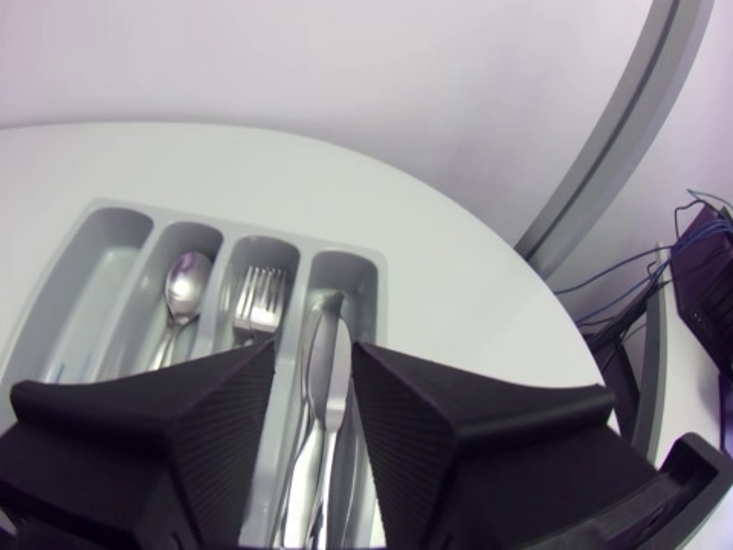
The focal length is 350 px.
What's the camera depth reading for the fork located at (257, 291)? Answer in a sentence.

The picture puts the fork located at (257, 291) at a depth of 29 centimetres.

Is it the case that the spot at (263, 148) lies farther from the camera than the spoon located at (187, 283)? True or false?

true

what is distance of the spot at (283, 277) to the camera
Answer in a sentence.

The distance from the camera to the spot at (283, 277) comes out to 29 centimetres.

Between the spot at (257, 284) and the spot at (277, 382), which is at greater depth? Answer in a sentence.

Ranking the spot at (257, 284) and the spot at (277, 382) by depth, the farther comes out as the spot at (257, 284).

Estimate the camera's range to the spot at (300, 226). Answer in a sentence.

Judging by eye, the spot at (300, 226) is 37 centimetres from the camera.

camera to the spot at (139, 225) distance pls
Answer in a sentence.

The depth of the spot at (139, 225) is 26 centimetres.

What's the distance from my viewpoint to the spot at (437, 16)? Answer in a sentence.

In camera coordinates, the spot at (437, 16) has a depth of 39 centimetres.

